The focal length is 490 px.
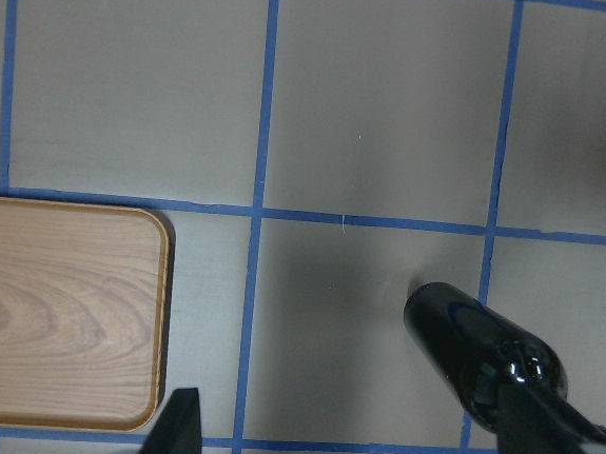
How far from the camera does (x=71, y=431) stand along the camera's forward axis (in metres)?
0.495

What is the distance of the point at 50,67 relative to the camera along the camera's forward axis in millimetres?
463

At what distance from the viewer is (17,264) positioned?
18.72 inches

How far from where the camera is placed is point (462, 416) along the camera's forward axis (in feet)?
1.708

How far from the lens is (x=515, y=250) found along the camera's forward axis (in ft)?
1.666

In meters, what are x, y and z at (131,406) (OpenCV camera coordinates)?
(-0.173, 0.180, 0.495)

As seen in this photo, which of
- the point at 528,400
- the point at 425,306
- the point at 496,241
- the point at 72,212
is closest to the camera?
the point at 528,400

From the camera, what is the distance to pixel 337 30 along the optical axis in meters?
0.477

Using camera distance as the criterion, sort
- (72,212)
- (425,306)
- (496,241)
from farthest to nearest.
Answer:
(496,241), (72,212), (425,306)

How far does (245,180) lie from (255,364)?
0.188 m

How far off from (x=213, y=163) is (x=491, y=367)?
1.009 feet

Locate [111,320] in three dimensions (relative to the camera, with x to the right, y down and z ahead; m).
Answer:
(-0.190, 0.093, 0.486)

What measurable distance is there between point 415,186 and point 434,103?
0.282 feet

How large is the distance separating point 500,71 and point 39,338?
0.532m

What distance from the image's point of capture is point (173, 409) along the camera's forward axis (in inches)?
5.26

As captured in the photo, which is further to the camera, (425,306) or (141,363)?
(141,363)

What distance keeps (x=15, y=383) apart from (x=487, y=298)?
1.593 feet

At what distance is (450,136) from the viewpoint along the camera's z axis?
0.493m

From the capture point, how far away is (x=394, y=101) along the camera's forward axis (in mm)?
486

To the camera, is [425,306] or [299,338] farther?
[299,338]

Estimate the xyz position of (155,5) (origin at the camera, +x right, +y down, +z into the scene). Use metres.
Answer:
(-0.141, -0.212, 0.464)

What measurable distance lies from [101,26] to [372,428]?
48.5 cm
